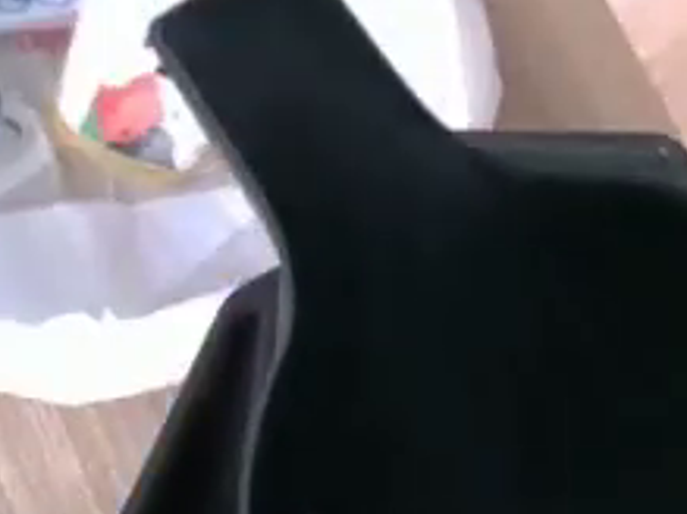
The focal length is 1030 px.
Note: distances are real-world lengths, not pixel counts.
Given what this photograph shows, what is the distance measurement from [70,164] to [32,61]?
0.145ft

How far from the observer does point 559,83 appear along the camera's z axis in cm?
56.0

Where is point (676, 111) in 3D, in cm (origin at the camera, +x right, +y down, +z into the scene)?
(16.9, -7.3, 52.2)

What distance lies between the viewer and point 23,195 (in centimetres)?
39.4

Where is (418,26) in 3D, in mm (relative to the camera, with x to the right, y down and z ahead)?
(31, -93, 425)

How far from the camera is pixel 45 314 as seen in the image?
1.090 ft

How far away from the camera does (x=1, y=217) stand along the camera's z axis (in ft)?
1.262

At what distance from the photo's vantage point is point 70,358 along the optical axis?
0.311 m

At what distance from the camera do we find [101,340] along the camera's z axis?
316mm

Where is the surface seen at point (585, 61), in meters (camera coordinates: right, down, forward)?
(0.132, -0.105, 0.562)

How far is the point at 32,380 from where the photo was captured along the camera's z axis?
30.8 cm

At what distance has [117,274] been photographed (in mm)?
365

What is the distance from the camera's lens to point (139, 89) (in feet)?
1.194
